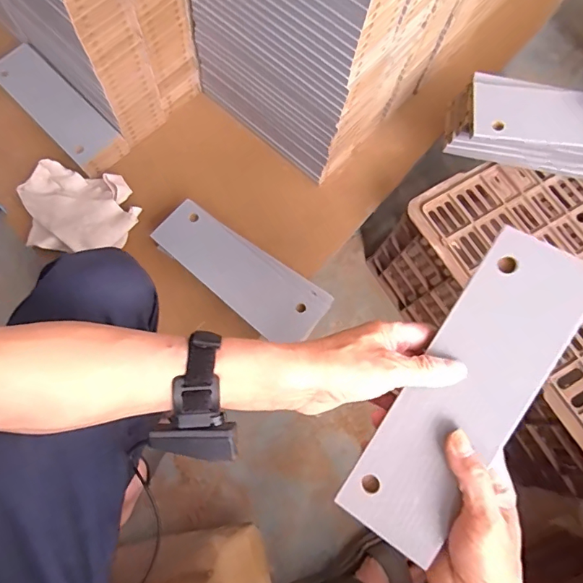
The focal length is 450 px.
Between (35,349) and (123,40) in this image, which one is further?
(123,40)

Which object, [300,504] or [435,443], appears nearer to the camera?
[435,443]

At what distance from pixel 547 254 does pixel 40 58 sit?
0.79m

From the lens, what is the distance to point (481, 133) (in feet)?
1.94

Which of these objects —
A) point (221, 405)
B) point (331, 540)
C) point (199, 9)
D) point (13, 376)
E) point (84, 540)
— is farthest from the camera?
point (331, 540)

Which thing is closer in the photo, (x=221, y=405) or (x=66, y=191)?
(x=221, y=405)

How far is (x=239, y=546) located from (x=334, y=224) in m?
0.49

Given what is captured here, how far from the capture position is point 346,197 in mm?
750

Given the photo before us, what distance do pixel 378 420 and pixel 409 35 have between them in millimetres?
469

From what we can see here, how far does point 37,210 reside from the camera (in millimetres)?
668

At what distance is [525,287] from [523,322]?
0.03 m

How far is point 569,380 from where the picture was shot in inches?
23.83

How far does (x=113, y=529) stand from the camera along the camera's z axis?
0.43m

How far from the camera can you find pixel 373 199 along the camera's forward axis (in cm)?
74.2

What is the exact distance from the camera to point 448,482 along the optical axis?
0.38m

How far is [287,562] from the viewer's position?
2.425ft

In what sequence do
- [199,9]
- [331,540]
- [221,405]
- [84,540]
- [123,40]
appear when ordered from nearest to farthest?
1. [221,405]
2. [84,540]
3. [123,40]
4. [199,9]
5. [331,540]

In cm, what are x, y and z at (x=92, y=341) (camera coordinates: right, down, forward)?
(-14.5, 3.6, 31.7)

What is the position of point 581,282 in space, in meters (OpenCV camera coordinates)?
(0.221, -0.008, 0.379)

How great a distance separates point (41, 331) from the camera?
1.029 feet

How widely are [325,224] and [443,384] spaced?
1.362 feet

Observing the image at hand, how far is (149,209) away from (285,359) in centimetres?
46.1

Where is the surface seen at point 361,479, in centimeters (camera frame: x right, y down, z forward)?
(5.5, 15.5, 39.0)
